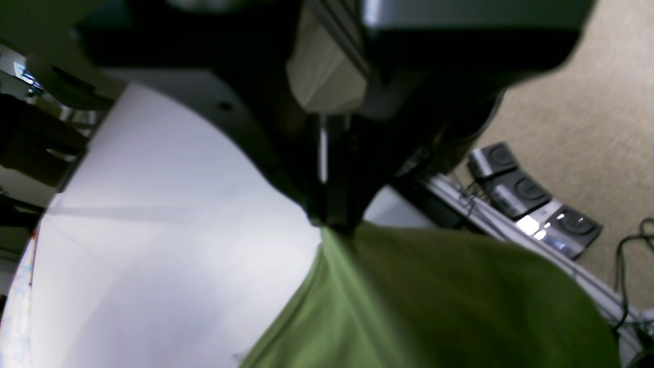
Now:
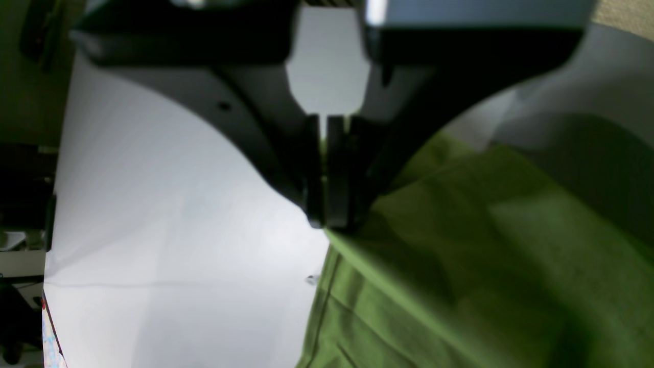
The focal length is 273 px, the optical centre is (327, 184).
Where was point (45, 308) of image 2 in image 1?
[34, 239]
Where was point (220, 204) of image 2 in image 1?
[197, 237]
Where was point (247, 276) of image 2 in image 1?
[187, 311]
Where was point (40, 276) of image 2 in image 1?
[41, 208]
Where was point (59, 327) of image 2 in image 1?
[38, 261]
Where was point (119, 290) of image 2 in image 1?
[97, 262]
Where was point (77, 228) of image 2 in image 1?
[91, 188]
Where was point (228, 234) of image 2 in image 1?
[191, 266]
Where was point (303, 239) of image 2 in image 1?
[238, 307]
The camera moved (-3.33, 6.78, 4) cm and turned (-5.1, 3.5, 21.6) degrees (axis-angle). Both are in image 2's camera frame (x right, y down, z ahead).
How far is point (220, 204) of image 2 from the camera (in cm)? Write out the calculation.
Match in image 1: (197, 237)
Lens distortion: small
Without the rotation = (197, 237) rotated by (5.1, -3.5, -21.6) degrees = (204, 261)
Parallax in y = 261 - 204 = 57 px
Pixels from centre = 261 - 184 = 77 px
Depth = (focal length * move down - pixels from centre * move ahead) / parallax = (273 * 6.78 - 77 * 4) / 57 = (1850.94 - 308) / 57 = 1542.94 / 57 = 27.1 cm
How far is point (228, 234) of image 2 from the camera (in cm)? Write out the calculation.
Match in image 1: (191, 266)
Lens distortion: small
Without the rotation = (191, 266) rotated by (5.1, -3.5, -21.6) degrees = (210, 289)
Parallax in y = 289 - 234 = 55 px
Pixels from centre = 289 - 184 = 105 px
Depth = (focal length * move down - pixels from centre * move ahead) / parallax = (273 * 6.78 - 105 * 4) / 55 = (1850.94 - 420) / 55 = 1430.94 / 55 = 26.0 cm
